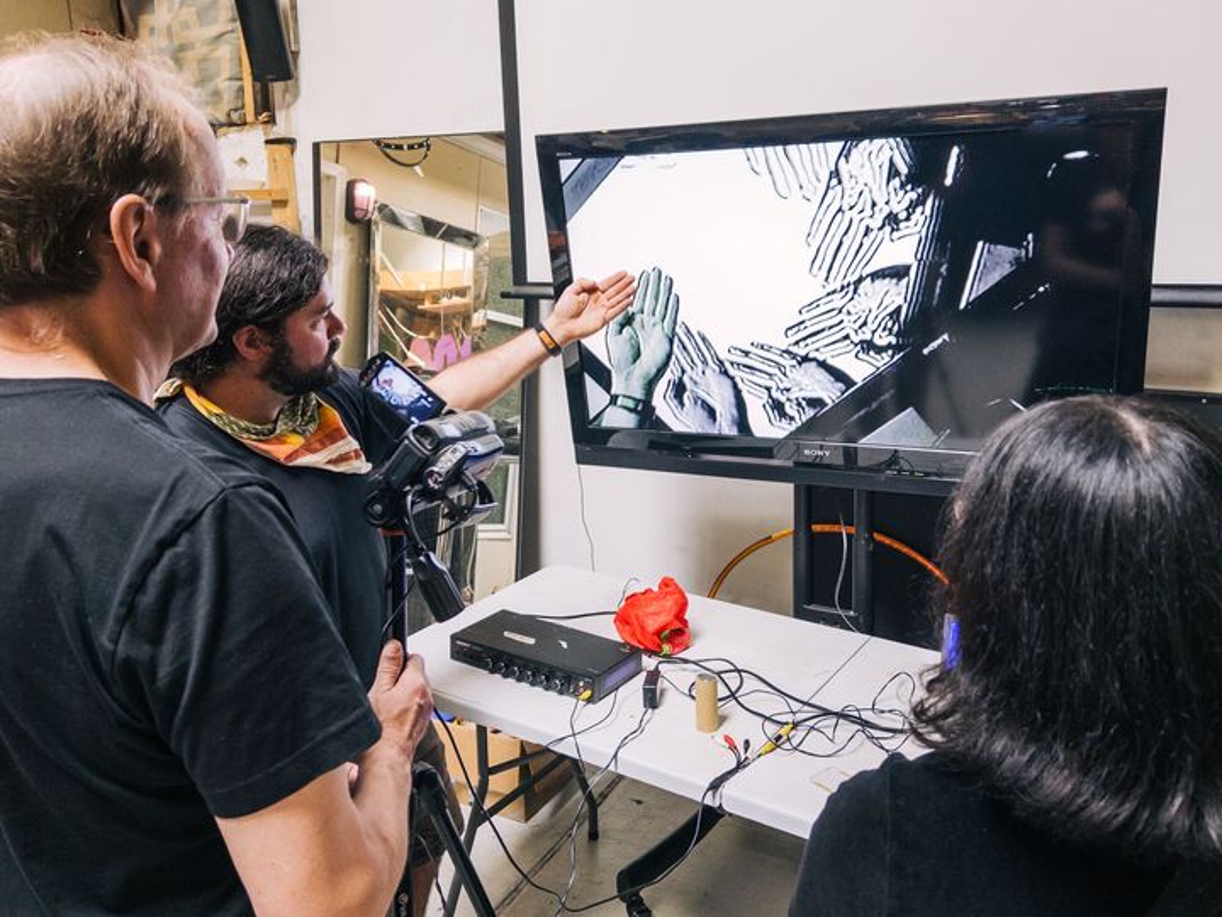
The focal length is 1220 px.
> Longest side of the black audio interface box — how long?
1.1 feet
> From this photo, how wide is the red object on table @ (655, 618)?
0.4 feet
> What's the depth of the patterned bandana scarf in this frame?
6.5 feet
